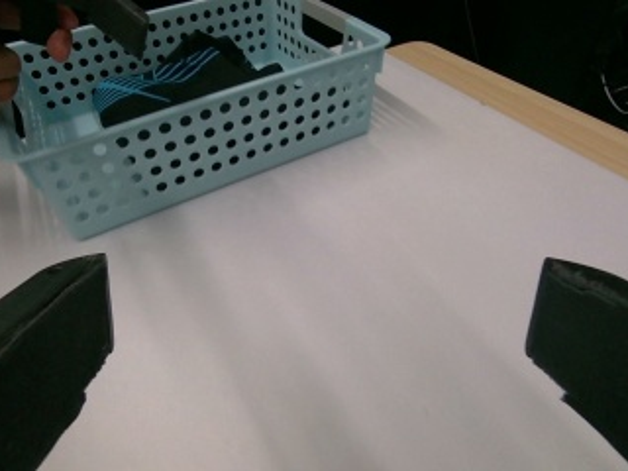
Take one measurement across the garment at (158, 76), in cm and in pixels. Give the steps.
Physical size ≈ 16.2 cm
Opposite edges: (92, 98), (240, 51)
Size in the image = √((240 − 92)² + (98 − 51)²) = 155 px
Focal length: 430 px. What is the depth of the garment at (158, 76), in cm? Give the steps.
Depth = focal length × physical size / size in the image = 430 × 16.2 / 155 = 44.9 cm
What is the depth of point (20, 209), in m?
0.357
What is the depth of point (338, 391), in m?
0.225
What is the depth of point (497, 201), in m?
0.315
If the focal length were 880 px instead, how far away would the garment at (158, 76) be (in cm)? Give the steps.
Depth = focal length × physical size / size in the image = 880 × 16.2 / 155 = 92.0 cm
